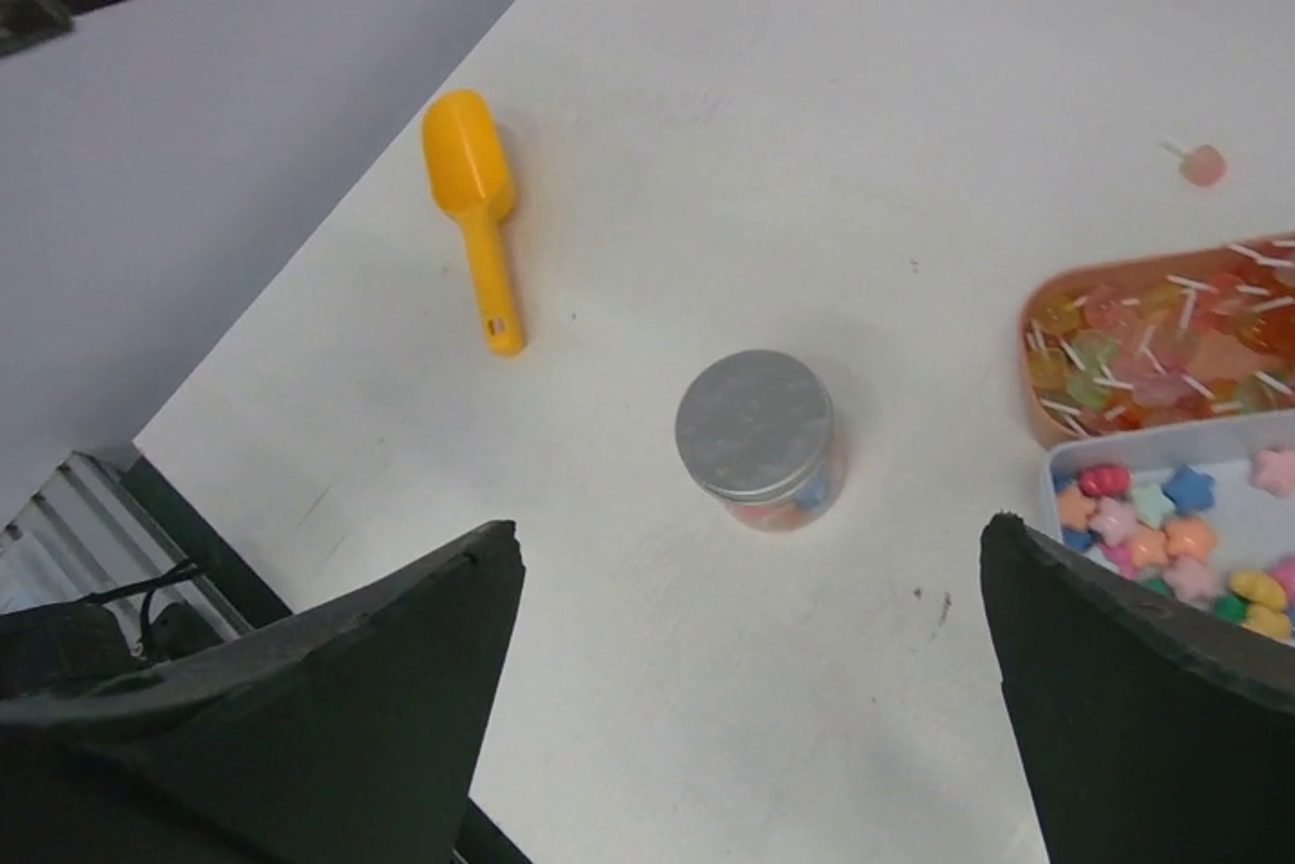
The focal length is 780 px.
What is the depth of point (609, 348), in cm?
53.5
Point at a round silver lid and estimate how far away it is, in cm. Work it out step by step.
Location: (756, 408)
Opposite edges: (696, 481), (808, 369)
Size in pixels = sqrt((808 - 696)**2 + (481 - 369)**2) = 158 px
Physical size ~ 8.2 cm
Distance = focal length * physical size / size in pixels = 780 * 8.2 / 158 = 40.5 cm
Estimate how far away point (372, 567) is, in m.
0.52
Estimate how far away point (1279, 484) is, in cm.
37.4
